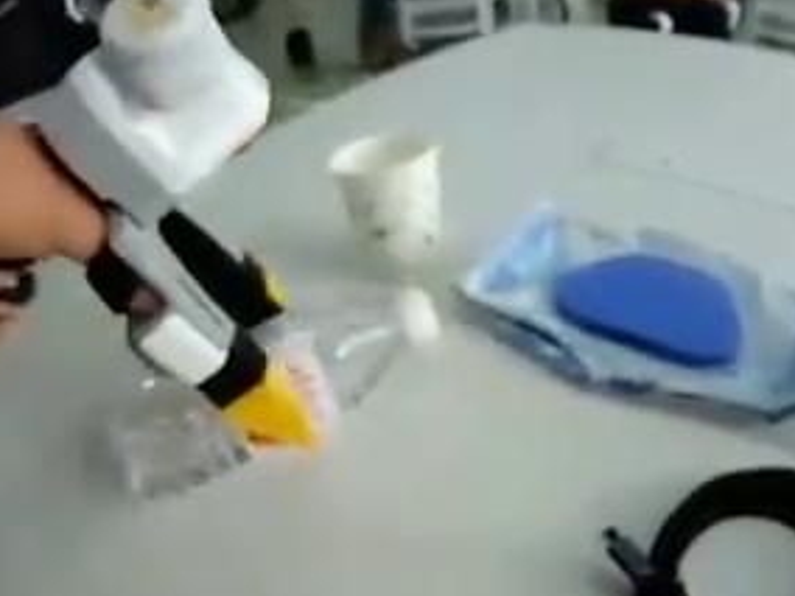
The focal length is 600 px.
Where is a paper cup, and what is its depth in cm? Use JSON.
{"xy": [390, 174], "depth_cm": 33.8}
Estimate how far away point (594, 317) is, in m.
0.301
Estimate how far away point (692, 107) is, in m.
0.533
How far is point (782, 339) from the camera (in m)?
0.251
